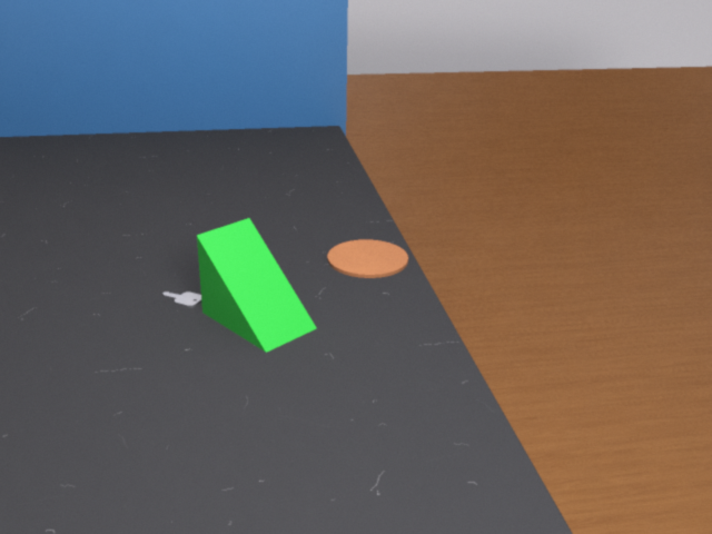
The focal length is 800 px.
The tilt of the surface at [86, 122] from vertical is 0 degrees.
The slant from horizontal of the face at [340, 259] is 0 degrees.
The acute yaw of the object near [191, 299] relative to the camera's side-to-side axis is 24 degrees.
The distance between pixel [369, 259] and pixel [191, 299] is 201 mm.
